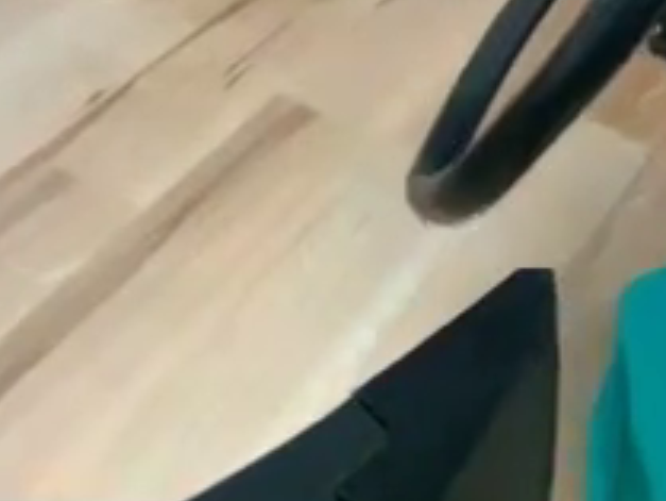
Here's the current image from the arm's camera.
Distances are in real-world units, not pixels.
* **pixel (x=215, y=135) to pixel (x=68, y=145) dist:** 1.9 inches.
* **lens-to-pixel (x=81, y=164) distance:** 15.3 inches.
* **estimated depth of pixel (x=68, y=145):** 15.5 inches.
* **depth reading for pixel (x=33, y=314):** 13.7 inches.
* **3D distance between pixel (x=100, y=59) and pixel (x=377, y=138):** 4.4 inches.
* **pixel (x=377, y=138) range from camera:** 16.0 inches.
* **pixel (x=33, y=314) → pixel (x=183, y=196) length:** 2.5 inches.
